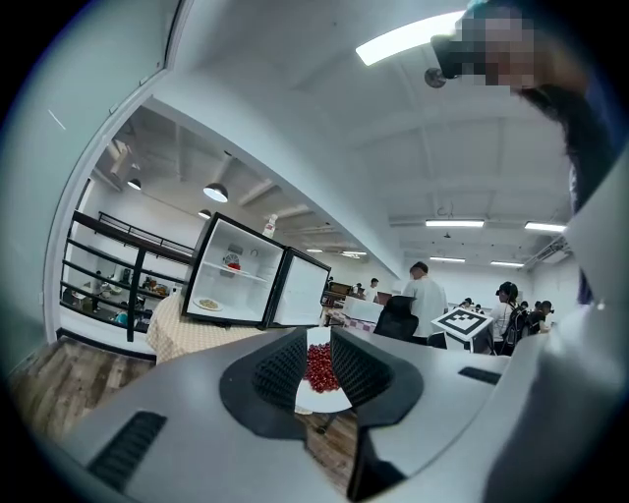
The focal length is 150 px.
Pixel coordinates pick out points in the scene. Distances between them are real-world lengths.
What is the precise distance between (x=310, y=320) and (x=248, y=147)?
5.923 feet

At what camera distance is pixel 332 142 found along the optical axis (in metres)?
2.307

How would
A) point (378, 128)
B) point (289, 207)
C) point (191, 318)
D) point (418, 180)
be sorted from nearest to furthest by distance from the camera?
point (191, 318), point (378, 128), point (418, 180), point (289, 207)

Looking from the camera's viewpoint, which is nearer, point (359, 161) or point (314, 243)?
point (359, 161)

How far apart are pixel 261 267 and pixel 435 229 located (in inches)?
198.36

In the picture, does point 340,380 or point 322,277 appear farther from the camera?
point 322,277

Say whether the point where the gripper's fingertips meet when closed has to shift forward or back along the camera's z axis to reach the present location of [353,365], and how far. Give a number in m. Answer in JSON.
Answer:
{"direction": "back", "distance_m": 0.033}

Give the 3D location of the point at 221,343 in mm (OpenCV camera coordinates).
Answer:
(-382, 364, 484)

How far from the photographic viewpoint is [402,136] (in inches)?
76.37

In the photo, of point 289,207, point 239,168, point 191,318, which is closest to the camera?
point 191,318

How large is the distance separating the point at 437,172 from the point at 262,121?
126.50 inches

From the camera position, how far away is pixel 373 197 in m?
3.492

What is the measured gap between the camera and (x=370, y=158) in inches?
102.68

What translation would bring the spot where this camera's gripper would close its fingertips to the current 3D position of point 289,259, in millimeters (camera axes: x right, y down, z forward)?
(-160, -15, 714)

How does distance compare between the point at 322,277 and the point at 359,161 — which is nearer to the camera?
the point at 322,277

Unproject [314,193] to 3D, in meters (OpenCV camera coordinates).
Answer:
(-0.023, -0.886, 2.096)

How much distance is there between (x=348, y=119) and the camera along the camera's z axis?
198.0cm

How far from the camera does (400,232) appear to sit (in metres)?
4.643

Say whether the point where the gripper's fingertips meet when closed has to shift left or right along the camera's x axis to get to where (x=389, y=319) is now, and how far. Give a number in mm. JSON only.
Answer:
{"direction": "right", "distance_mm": 674}

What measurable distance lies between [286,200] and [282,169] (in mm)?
2892

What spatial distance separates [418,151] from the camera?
2089 mm

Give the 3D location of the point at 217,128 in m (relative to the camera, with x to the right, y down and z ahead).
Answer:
(-1.006, -1.274, 1.075)

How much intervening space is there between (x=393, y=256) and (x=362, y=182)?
2939 mm

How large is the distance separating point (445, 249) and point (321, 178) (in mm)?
5385

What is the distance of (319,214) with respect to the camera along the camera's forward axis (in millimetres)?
2403

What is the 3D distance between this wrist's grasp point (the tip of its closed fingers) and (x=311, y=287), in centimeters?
86.3

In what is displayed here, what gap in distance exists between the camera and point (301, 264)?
2.910ft
